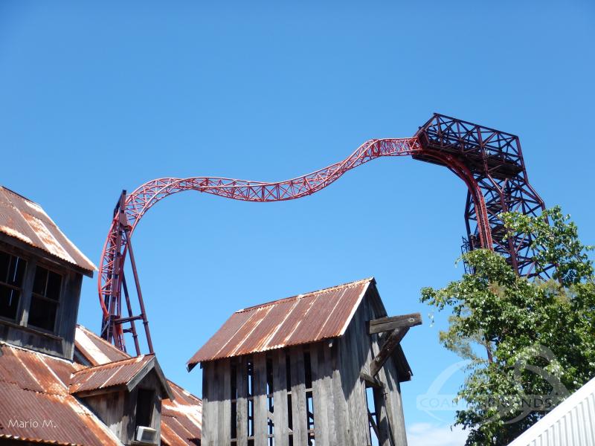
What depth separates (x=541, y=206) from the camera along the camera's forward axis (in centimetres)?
3678

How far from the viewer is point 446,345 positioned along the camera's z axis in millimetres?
21656

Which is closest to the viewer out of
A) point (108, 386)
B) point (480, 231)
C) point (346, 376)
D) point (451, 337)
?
point (108, 386)

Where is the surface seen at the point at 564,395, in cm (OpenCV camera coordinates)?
(735, 473, 1655)

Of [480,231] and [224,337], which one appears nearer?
[224,337]

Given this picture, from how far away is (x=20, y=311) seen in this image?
50.5 feet

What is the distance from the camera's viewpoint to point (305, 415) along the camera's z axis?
1708 centimetres

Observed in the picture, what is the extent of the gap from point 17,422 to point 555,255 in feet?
51.4

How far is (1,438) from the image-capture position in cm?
1137

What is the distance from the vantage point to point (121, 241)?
33.6 meters

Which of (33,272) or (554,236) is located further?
(554,236)

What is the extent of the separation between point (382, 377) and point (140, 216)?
68.0 feet

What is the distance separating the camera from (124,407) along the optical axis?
14500 mm

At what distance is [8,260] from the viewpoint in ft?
51.4

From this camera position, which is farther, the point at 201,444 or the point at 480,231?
the point at 480,231

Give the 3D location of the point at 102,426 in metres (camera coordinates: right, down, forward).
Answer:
(-4.66, 4.86, 14.38)

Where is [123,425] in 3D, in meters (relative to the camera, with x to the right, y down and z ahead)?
(-4.14, 4.83, 14.34)

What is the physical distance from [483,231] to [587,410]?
25.7m

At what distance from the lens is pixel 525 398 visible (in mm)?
17094

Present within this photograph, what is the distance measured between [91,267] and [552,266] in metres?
14.8

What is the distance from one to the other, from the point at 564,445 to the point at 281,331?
9515mm

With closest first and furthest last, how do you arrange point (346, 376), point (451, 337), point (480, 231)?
point (346, 376) → point (451, 337) → point (480, 231)

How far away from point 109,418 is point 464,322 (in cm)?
1115
